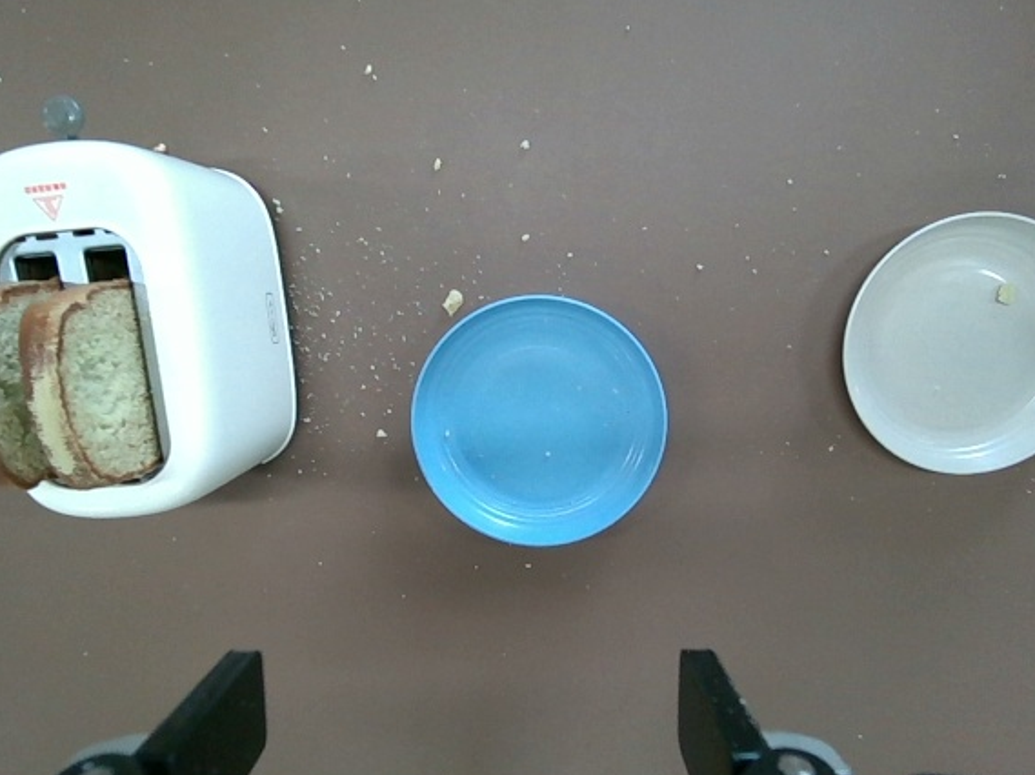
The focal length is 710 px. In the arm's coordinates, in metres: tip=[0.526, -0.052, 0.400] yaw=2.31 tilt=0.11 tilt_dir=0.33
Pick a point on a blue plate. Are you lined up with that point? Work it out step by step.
Blue plate: pixel (539, 404)
Spot straight below the gripper: (528, 381)
Gap right in the picture ≈ 0.009 m
Gap up in the picture ≈ -0.019 m
Picture right, in the arm's axes = (cos(yaw), sin(yaw)) = (cos(2.31), sin(2.31)) = (-0.674, 0.739)
Picture up, in the arm's axes = (-sin(yaw), cos(yaw)) = (-0.739, -0.674)
Move = gap right × picture right + gap up × picture up = 0.009 × (-0.674, 0.739) + (-0.019) × (-0.739, -0.674) = (0.008, 0.019) m
Goal = tip + move = (0.526, -0.052) + (0.008, 0.019) = (0.534, -0.033) m
Distance to move = √(0.008² + 0.019²) = 0.021 m
Lined up (within 0.02 m)? 0.021 ≥ 0.02, so no
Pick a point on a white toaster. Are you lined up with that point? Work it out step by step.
White toaster: pixel (79, 210)
Spot straight below the gripper: (528, 381)
Gap right in the picture ≈ -0.247 m
Gap up in the picture ≈ 0.127 m
Picture right, in the arm's axes = (cos(yaw), sin(yaw)) = (cos(2.31), sin(2.31)) = (-0.674, 0.739)
Picture up, in the arm's axes = (-sin(yaw), cos(yaw)) = (-0.739, -0.674)
Move = gap right × picture right + gap up × picture up = -0.247 × (-0.674, 0.739) + 0.127 × (-0.739, -0.674) = (0.073, -0.268) m
Goal = tip + move = (0.526, -0.052) + (0.073, -0.268) = (0.599, -0.320) m
Distance to move = √(0.073² + (-0.268)²) = 0.278 m
Lined up (within 0.02 m)? 0.278 ≥ 0.02, so no
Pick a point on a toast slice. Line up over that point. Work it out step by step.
Toast slice: pixel (86, 381)
Spot straight below the gripper: (528, 381)
Gap right in the picture ≈ -0.221 m
Gap up in the picture ≈ 0.036 m
Picture right, in the arm's axes = (cos(yaw), sin(yaw)) = (cos(2.31), sin(2.31)) = (-0.674, 0.739)
Picture up, in the arm's axes = (-sin(yaw), cos(yaw)) = (-0.739, -0.674)
Move = gap right × picture right + gap up × picture up = -0.221 × (-0.674, 0.739) + 0.036 × (-0.739, -0.674) = (0.122, -0.188) m
Goal = tip + move = (0.526, -0.052) + (0.122, -0.188) = (0.648, -0.240) m
Distance to move = √(0.122² + (-0.188)²) = 0.224 m
Lined up before the move (within 0.02 m)? 0.224 ≥ 0.02, so no
